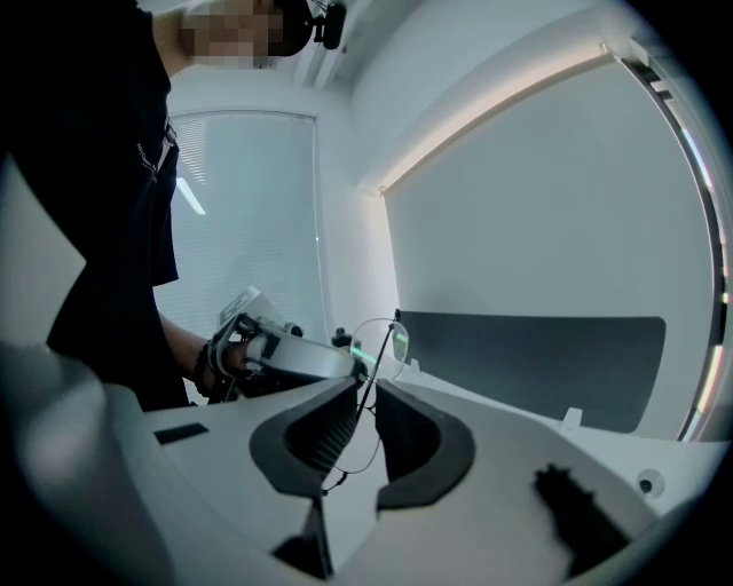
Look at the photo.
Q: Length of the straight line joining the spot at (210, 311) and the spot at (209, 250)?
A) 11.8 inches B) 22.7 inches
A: A
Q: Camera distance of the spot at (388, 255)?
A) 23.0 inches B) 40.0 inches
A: B
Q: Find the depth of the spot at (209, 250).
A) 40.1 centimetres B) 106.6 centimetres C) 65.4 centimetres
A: C
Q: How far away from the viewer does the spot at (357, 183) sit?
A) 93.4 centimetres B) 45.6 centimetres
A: A
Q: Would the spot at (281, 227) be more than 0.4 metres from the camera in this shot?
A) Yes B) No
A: A
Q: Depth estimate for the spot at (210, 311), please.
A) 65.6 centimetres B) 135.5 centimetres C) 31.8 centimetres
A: A
